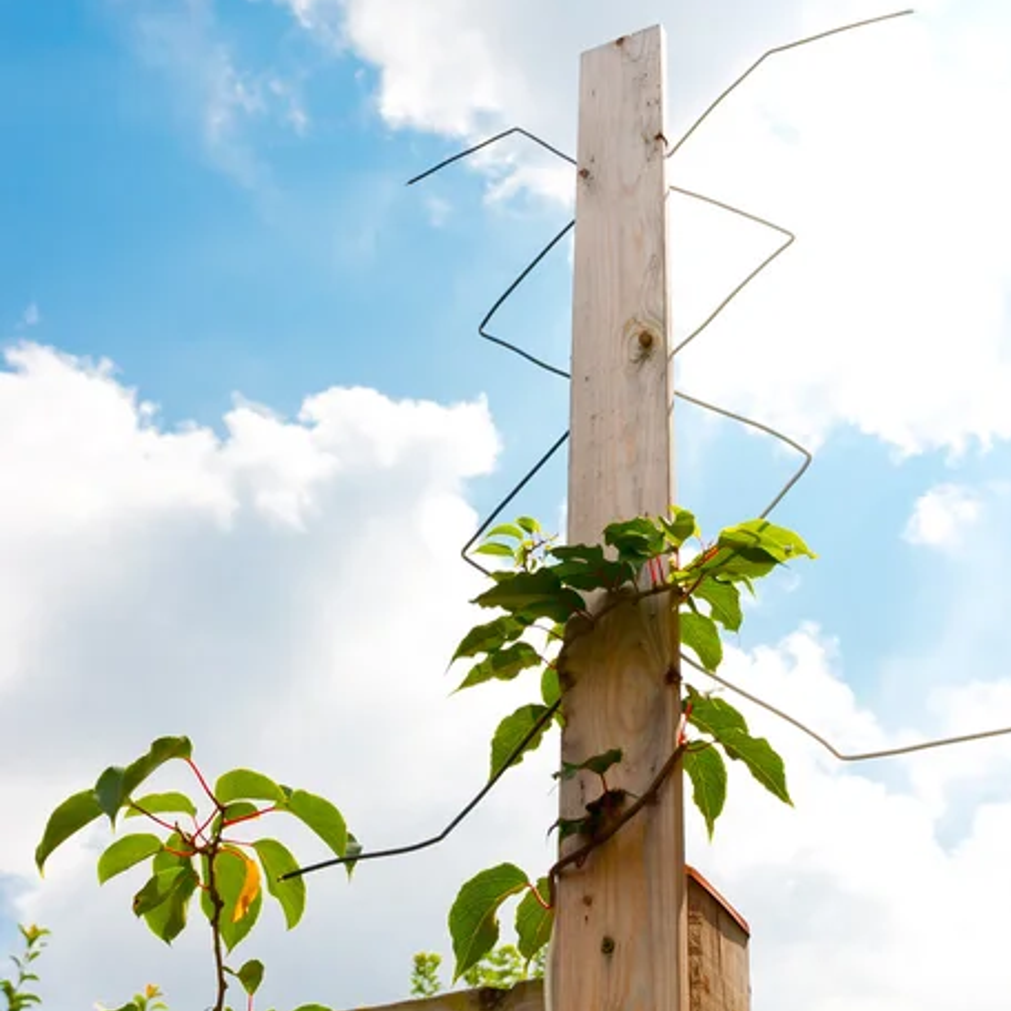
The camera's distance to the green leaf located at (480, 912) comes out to 1.39 m.
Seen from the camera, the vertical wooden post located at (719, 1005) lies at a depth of 1.27 m.
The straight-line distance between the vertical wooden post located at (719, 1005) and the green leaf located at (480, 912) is 0.20 m.
